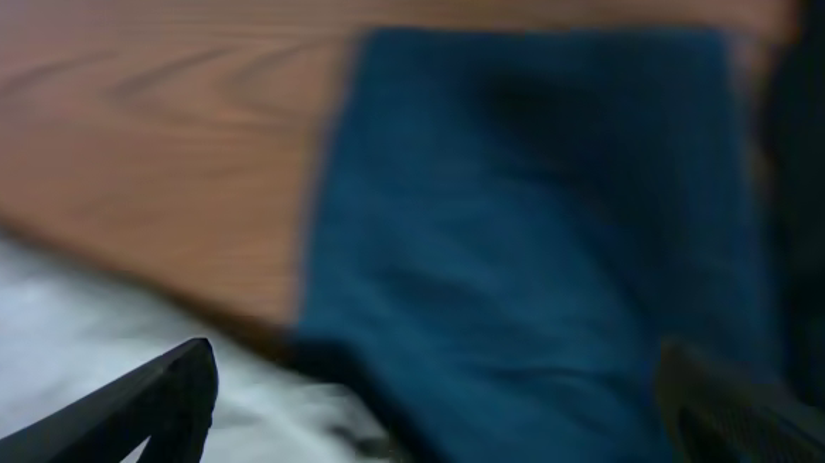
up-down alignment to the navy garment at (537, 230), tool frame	down by 8.6 cm
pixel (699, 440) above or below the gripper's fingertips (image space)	below
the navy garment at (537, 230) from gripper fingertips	25.9 cm
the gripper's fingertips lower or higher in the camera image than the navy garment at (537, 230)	lower
